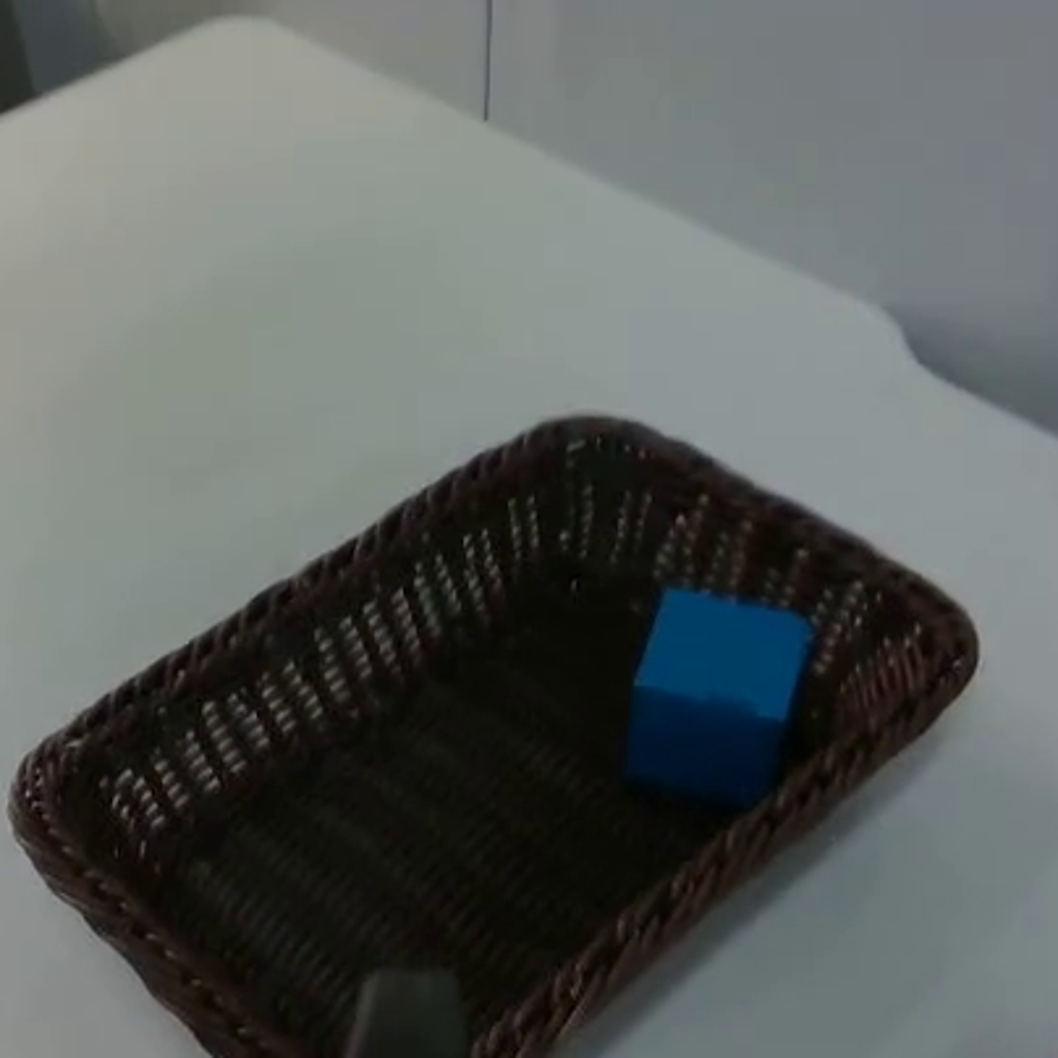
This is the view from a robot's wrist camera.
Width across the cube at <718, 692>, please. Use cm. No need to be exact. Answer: Around 5 centimetres, I'd say.
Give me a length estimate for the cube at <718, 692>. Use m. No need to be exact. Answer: close to 0.07 metres
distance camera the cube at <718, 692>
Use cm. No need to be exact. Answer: 54 centimetres or so.
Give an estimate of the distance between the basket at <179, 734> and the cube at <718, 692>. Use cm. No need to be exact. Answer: Around 19 centimetres, point to point.
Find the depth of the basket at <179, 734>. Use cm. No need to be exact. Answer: It's about 56 centimetres away.
